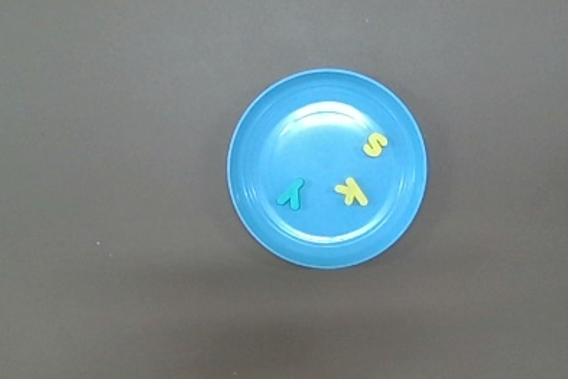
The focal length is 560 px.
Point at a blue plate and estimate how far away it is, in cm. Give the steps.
Position in the image: (327, 152)
Endpoints: (227, 169), (425, 169)
Apparent size = 425 - 227 = 198 px
Actual size ≈ 19.6 cm
Depth = focal length * actual size / apparent size = 560 * 19.6 / 198 = 55.4 cm
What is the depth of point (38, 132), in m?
0.57
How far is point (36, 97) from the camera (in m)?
0.57
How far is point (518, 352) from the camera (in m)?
0.60
